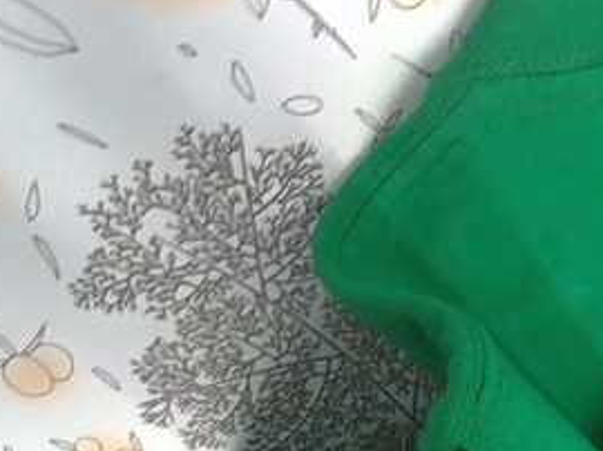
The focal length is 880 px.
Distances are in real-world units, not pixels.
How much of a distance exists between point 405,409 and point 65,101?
0.332 feet

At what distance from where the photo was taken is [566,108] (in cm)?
17.9

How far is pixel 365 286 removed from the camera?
0.18m

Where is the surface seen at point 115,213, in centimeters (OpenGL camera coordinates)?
(-3.6, 0.2, -18.4)

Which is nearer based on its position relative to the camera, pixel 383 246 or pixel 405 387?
pixel 383 246

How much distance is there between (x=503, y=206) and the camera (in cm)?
18.7

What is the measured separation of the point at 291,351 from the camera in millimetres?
200

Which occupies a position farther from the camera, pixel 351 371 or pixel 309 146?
pixel 351 371

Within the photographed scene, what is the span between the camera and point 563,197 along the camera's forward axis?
0.19m

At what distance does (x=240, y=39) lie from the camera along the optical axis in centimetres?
17.2

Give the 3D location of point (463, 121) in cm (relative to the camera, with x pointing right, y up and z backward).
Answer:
(3.3, 2.1, -17.8)

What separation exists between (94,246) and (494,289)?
8.6 centimetres

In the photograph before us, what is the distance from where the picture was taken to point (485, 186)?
185mm

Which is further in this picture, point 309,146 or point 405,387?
point 405,387

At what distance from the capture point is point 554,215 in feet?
0.62

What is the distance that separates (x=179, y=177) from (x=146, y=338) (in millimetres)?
38

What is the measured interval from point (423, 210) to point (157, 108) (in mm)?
56

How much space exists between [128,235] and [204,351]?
31 mm

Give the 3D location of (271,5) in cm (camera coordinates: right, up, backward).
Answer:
(-0.5, 4.0, -17.0)

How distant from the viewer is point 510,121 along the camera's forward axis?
17.9cm

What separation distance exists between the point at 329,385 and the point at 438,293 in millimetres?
35
